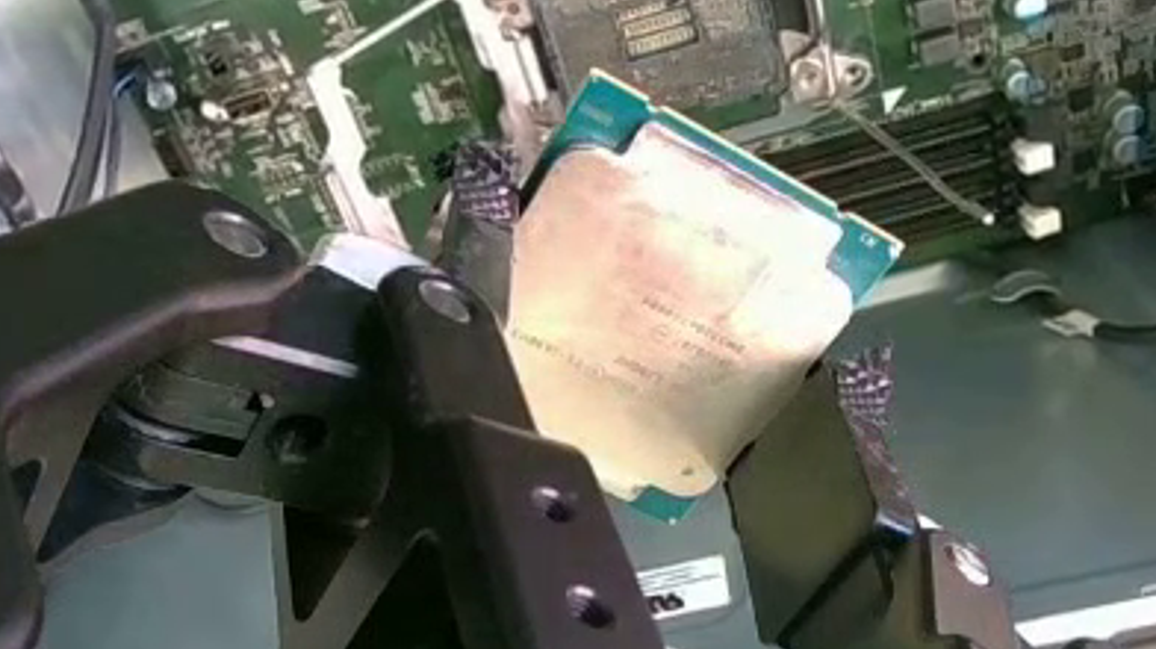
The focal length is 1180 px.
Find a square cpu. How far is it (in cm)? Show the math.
Location: (685, 325)
Edges: (510, 225), (791, 387)
Span in pixels = sqrt((791 - 510)^2 + (387 - 225)^2) = 324 px
Real span ≈ 4.2 cm
Distance = focal length * real span / span in pixels = 1180 * 4.2 / 324 = 15.3 cm
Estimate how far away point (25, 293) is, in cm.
8.4
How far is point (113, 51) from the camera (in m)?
0.293
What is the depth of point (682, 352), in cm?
14.7
